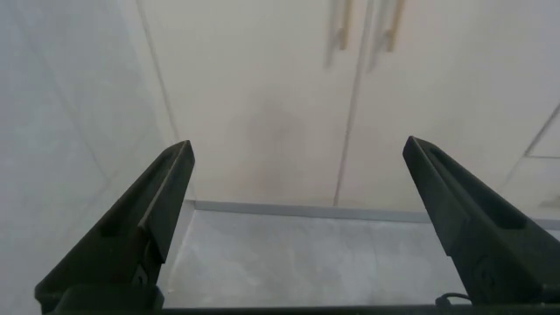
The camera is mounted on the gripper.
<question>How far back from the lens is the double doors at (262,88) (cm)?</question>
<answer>57.8</answer>
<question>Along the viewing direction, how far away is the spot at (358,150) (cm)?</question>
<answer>66.3</answer>
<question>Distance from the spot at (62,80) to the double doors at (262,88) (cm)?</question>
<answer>33.1</answer>
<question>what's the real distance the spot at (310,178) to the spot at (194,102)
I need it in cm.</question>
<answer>33.2</answer>
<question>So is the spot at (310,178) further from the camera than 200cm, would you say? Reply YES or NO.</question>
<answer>NO</answer>
